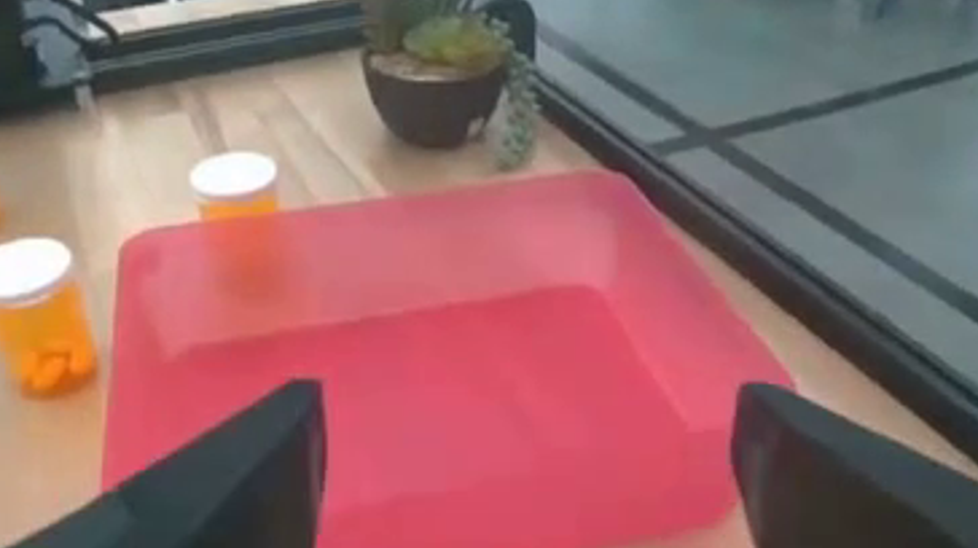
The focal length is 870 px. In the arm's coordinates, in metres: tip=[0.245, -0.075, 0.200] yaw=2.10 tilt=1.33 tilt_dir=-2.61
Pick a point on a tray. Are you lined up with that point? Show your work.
Tray: pixel (533, 420)
Spot straight below the gripper: below the picture
Gap right in the picture ≈ 0.030 m
Gap up in the picture ≈ 0.213 m
Picture right, in the arm's axes = (cos(yaw), sin(yaw)) = (cos(2.10), sin(2.10)) = (-0.505, 0.863)
Picture up, in the arm's axes = (-sin(yaw), cos(yaw)) = (-0.863, -0.505)
Move = gap right × picture right + gap up × picture up = 0.030 × (-0.505, 0.863) + 0.213 × (-0.863, -0.505) = (-0.199, -0.082) m
New position = tip + move = (0.245, -0.075) + (-0.199, -0.082) = (0.046, -0.157) m
Distance to move = √((-0.199)² + (-0.082)²) = 0.215 m
Lined up (within 0.02 m)? 0.215 ≥ 0.02, so no
